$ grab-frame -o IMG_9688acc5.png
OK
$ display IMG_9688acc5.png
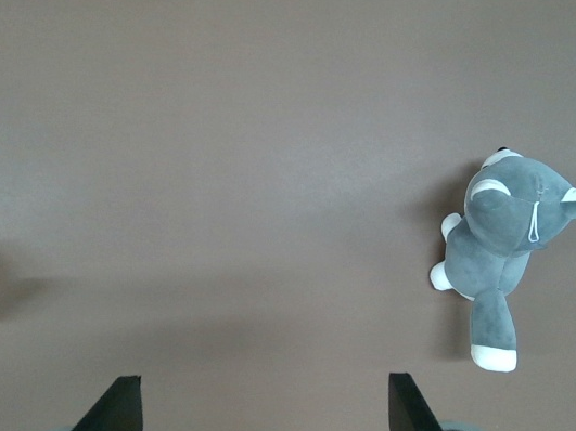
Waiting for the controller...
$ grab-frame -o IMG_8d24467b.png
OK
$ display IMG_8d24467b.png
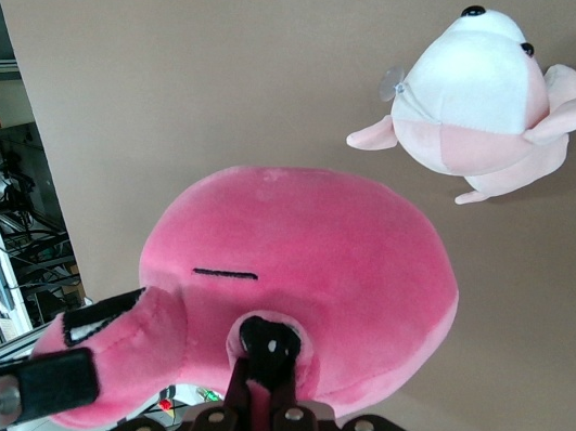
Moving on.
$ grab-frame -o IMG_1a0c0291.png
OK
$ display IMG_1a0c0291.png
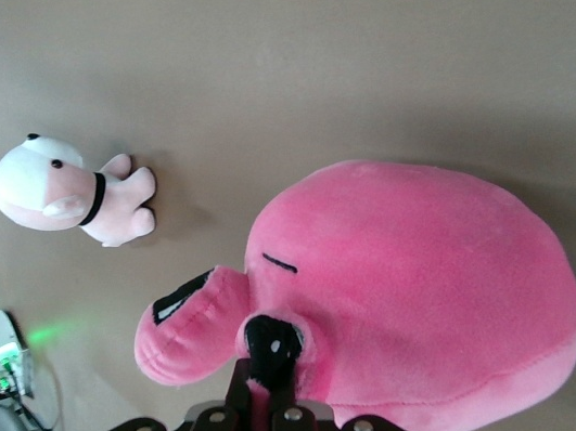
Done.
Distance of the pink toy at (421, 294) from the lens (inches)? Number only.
7.0
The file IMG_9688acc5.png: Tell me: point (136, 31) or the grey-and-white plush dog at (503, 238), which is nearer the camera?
grey-and-white plush dog at (503, 238)
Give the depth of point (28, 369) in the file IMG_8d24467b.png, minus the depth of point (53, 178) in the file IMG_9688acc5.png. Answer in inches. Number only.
-17.5
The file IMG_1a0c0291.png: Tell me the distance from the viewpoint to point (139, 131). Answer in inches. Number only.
22.6
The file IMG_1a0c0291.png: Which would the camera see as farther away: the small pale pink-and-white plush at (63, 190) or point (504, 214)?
small pale pink-and-white plush at (63, 190)
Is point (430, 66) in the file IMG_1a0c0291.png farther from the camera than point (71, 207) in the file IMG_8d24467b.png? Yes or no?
No.
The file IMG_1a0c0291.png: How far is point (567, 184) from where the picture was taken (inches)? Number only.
10.9
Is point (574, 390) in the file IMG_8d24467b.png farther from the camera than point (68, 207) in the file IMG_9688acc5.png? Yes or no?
No.
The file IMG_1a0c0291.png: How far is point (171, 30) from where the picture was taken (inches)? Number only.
19.6
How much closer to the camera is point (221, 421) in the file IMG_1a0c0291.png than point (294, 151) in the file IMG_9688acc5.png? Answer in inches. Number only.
19.3
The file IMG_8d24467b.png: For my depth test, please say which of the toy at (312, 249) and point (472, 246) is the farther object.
point (472, 246)
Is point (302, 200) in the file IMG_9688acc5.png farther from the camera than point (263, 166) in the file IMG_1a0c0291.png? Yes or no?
Yes.
